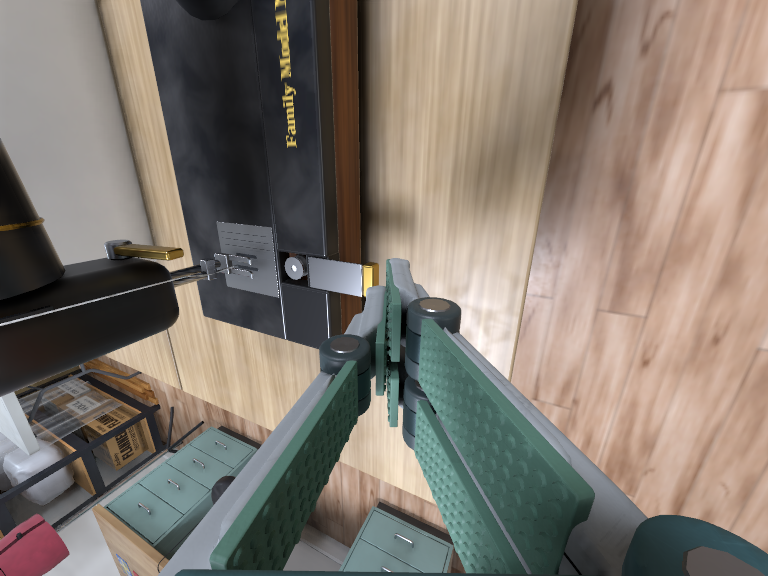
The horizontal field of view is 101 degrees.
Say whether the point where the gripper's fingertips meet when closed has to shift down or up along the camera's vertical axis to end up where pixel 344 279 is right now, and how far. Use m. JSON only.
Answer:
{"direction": "up", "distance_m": 0.025}

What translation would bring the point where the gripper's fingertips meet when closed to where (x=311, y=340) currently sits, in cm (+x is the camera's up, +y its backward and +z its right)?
(-3.0, -11.7, -6.9)

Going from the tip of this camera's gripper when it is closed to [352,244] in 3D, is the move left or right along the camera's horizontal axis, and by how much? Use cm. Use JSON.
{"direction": "left", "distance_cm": 3.1}

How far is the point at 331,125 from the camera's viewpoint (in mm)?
234

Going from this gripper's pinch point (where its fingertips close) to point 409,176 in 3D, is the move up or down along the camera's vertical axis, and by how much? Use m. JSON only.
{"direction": "up", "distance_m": 0.116}

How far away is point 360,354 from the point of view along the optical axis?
116 mm

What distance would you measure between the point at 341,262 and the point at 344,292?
0.083ft

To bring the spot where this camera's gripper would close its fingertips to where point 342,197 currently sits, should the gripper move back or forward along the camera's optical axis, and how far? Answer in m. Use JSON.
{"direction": "forward", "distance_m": 0.087}

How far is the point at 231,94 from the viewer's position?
0.812ft

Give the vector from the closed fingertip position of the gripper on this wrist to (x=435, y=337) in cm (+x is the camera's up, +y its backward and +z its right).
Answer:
(0.3, 7.8, 1.4)

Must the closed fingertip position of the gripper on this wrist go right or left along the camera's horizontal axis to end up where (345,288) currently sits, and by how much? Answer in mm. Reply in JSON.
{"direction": "left", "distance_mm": 33}

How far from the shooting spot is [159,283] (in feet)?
0.647

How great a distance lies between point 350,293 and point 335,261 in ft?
0.093

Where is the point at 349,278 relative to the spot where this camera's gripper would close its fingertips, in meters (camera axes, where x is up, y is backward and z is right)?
(0.026, -0.077, -0.029)

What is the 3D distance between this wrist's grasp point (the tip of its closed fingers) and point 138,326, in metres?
0.154

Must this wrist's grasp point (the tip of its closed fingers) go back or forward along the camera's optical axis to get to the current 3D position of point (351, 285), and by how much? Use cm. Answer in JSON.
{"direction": "forward", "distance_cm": 7.8}

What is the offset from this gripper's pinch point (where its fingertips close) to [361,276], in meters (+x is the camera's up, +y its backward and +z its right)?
(0.027, -0.071, -0.019)

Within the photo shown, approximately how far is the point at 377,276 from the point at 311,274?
2.34 inches

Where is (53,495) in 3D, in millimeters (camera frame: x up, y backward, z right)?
(-1453, -2212, -2315)

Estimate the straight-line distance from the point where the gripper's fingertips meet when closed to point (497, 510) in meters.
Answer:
0.111
